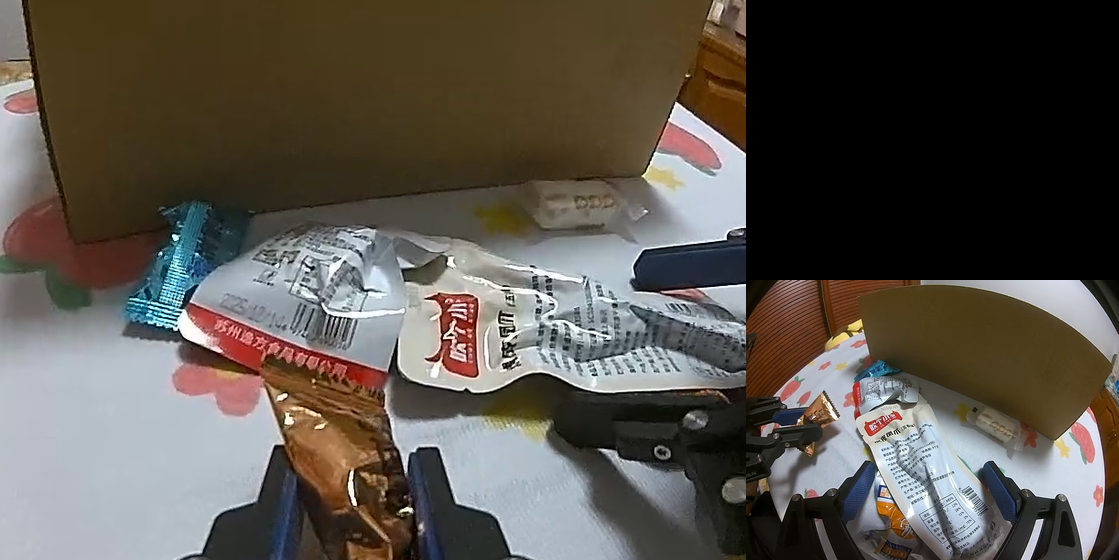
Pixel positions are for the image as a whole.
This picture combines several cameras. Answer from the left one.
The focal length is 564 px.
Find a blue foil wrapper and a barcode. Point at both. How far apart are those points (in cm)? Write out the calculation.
Blue foil wrapper: at (186, 270), depth ~ 18.0 cm
Barcode: at (332, 330), depth ~ 17.1 cm
Offset across the image ~ 5.3 cm
Depth offset = 18.0 - 17.1 = 0.9 cm
Straight-line distance = sqrt(offset across the image**2 + depth offset**2) = sqrt(5.3**2 + 0.9**2) = 5.4 cm
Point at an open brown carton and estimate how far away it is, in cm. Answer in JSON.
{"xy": [365, 77], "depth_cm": 19.4}
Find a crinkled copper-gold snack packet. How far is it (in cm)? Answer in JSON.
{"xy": [359, 498], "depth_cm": 10.5}
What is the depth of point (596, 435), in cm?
15.3
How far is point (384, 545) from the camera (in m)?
0.100
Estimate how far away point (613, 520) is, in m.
0.145
